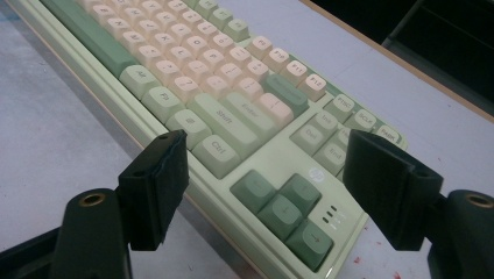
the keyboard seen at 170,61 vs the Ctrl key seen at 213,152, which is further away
the keyboard

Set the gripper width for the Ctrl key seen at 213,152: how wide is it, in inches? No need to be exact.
1 inch

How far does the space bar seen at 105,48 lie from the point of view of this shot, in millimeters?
165 millimeters

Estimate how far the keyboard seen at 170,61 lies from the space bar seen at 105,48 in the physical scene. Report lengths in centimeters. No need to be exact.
4 centimeters

